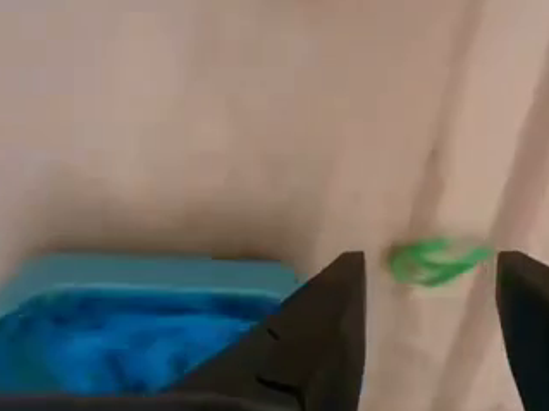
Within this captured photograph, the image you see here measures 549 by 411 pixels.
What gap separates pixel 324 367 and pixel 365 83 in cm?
19.4

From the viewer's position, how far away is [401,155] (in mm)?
260

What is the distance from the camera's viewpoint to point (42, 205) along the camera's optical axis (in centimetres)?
25.6

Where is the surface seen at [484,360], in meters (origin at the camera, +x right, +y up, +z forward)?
(0.131, -0.097, 0.333)

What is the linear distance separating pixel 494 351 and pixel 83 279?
238 millimetres

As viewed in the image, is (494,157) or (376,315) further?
(376,315)

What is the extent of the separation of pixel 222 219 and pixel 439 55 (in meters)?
0.12

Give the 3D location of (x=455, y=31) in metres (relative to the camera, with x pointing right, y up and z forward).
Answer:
(0.079, 0.077, 0.233)

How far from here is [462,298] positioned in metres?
0.31

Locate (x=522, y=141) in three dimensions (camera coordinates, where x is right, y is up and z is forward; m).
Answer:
(0.124, 0.032, 0.262)

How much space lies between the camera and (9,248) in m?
0.26

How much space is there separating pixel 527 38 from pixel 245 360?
22.8 centimetres

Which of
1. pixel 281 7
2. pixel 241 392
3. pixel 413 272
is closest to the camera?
pixel 241 392

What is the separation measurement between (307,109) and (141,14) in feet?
0.24

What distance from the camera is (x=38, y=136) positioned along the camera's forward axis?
0.792 feet

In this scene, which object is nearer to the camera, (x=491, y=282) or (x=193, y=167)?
(x=193, y=167)

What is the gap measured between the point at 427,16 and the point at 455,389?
234mm

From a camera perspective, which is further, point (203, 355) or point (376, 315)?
point (376, 315)

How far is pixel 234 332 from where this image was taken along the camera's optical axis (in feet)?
0.87

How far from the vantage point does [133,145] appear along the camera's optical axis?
246mm

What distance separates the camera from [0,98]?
0.764 ft

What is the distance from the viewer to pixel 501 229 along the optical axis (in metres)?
0.29

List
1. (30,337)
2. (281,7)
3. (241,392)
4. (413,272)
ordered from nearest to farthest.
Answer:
(241,392)
(281,7)
(30,337)
(413,272)
